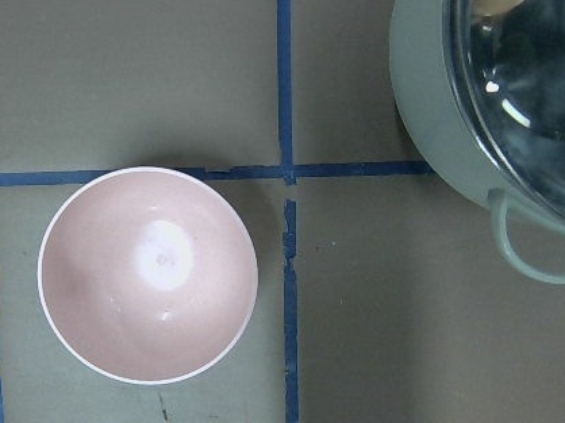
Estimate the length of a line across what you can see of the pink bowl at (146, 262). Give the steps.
Real size ≈ 14.7 cm
Edges: (38, 275), (257, 275)
Size in pixels = 257 - 38 = 219 px
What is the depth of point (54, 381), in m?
0.50
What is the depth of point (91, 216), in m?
0.46
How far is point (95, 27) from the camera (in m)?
0.46
